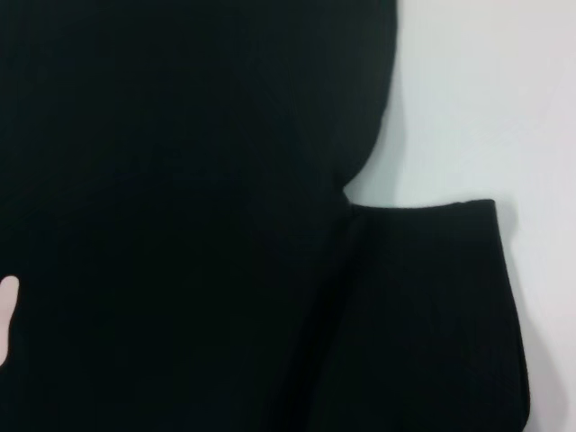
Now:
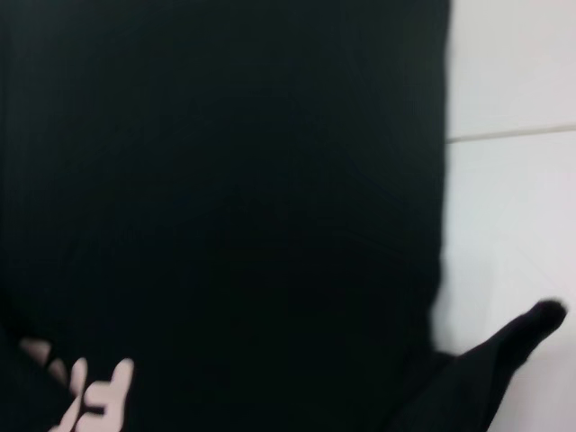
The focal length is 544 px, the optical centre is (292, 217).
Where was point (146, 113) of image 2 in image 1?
out of view
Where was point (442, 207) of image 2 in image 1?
[389, 79]
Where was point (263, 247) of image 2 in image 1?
[177, 136]
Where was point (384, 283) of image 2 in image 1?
[322, 170]
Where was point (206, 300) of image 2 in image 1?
[109, 201]
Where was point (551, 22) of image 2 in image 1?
out of view
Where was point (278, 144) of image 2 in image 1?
[194, 16]
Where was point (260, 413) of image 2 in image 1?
[176, 326]
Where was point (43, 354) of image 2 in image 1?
out of view
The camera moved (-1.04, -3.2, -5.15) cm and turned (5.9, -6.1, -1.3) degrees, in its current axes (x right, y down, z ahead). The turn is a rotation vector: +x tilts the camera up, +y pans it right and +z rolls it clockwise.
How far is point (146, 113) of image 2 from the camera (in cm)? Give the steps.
Same point in image 1: out of view, so can't triangulate
Estimated depth ~ 46.0 cm
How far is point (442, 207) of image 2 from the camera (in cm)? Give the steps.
Same point in image 1: (389, 79)
Lens distortion: small
Without the rotation = (389, 79) rotated by (-5.9, 6.1, 1.3) degrees = (450, 138)
Parallax in y = 138 - 207 = -69 px
Pixels from centre = 138 - 217 = -79 px
Depth = (focal length * move down - pixels from centre * move ahead) / parallax = (544 * (-3.2) - (-79) * (-5.15)) / (-69) = (-1740.8 - 406.85) / (-69) = -2147.65 / (-69) = 31.1 cm
